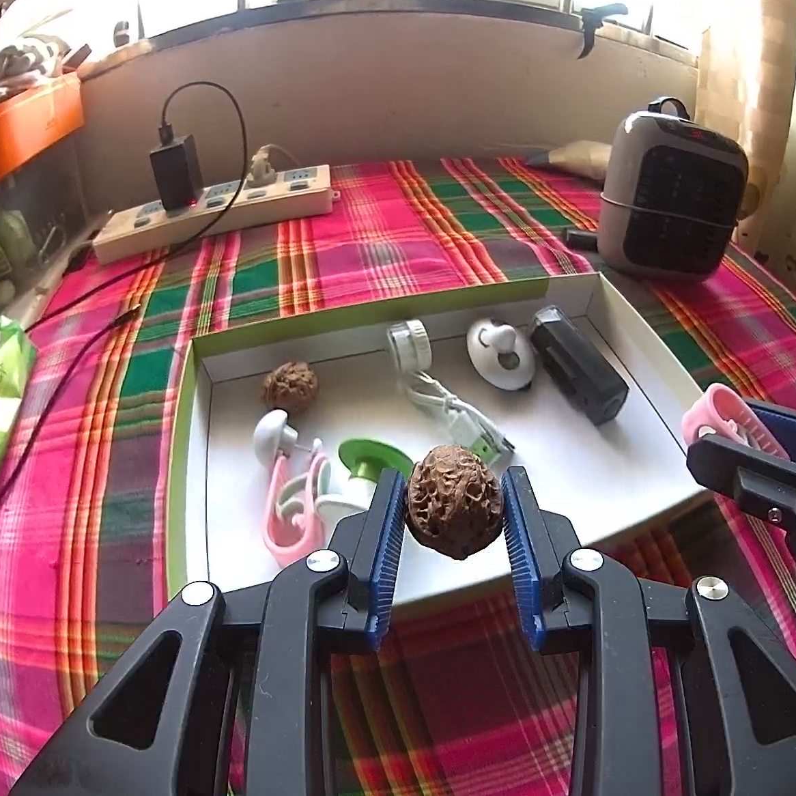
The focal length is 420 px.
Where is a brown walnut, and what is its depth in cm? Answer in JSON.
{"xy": [455, 503], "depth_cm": 9.8}
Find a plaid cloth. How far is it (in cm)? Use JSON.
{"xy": [384, 237], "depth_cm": 33.2}
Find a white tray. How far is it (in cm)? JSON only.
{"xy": [622, 476], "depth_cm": 18.8}
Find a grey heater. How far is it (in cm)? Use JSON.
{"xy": [677, 196], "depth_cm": 25.5}
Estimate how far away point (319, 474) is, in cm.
16.2
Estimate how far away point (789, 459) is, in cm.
11.1
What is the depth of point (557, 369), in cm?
21.5
